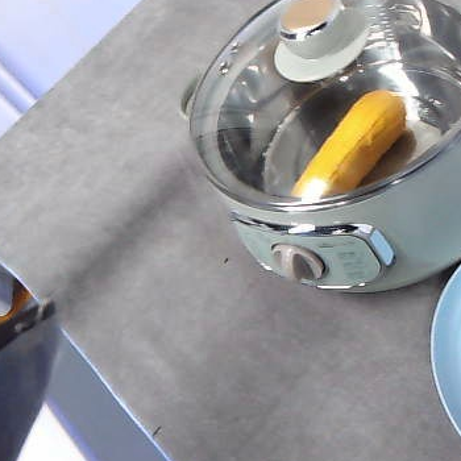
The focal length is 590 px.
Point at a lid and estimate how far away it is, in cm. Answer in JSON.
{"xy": [354, 78], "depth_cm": 52.2}
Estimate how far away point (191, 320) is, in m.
0.536
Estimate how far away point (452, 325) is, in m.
0.421
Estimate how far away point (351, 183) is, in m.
0.462
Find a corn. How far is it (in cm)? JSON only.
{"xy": [372, 124], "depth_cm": 46.3}
